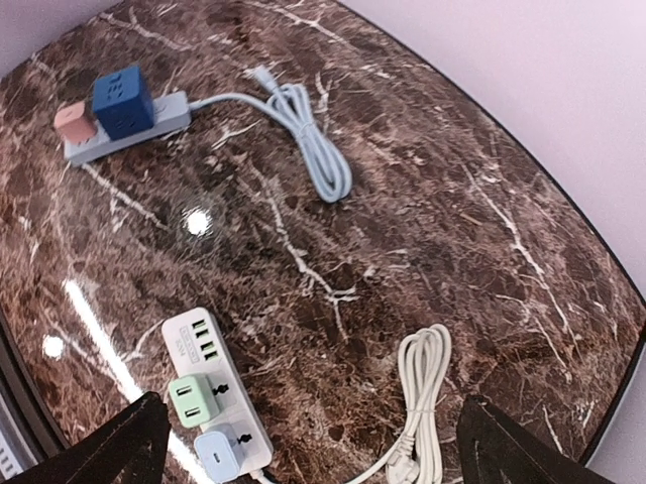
Distance from the navy cube at column 123, row 101 to the pink cube at column 75, row 123 in cm? Digits only.
Answer: 8
Compute the depth of the surface at column 89, row 30 in camera coordinates. Give it in cm. Digits only.
Answer: 48
What's the distance to the pink cube at column 75, row 123 from the camera position in cm? Digits only.
Answer: 33
Can you see whether the grey strip at column 167, row 113 or the navy cube at column 123, row 101 is farther from the camera?
Answer: grey strip
Nearer to camera: the surface at column 283, row 51, or the surface at column 168, row 136?
Answer: surface at column 168, row 136
